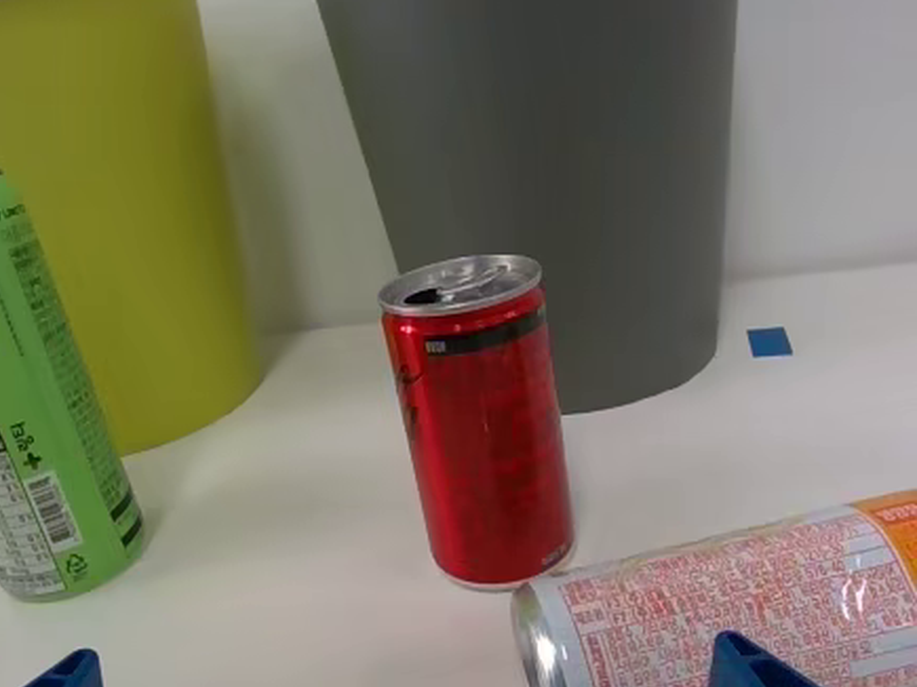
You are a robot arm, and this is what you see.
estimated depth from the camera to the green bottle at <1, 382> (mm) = 291
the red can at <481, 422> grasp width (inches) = 2.0
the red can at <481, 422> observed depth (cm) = 25.7
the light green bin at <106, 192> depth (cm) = 39.4
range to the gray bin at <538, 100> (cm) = 33.2
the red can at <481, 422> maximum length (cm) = 11.2
